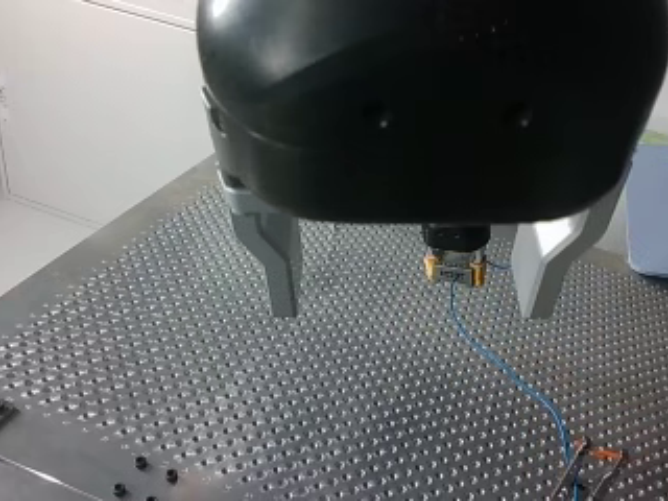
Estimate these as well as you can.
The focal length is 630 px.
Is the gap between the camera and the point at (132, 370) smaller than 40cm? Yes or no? no
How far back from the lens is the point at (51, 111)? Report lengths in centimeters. The depth of the point at (51, 111) is 187.9cm.
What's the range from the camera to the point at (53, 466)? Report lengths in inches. In this image, the depth of the point at (53, 466) is roughly 21.2in.
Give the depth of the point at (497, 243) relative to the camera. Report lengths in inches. The camera sees the point at (497, 243) at a depth of 38.8in.
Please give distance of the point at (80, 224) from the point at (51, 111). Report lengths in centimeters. Measured in 3D, the distance from the point at (80, 224) to the point at (51, 111) is 36.2cm.
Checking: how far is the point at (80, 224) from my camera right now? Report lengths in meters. Relative to the camera, the point at (80, 224) sits at a depth of 2.058m.
